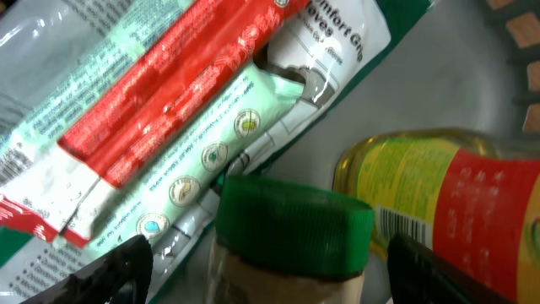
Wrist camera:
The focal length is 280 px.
the barcode label at [394, 223] offset from gripper (L/R):
Right 4.9 cm
TCP to the barcode label at [394, 223] along tool axis:
1.3 cm
claw tip to the jar at [259, 275] distance:
1.5 cm
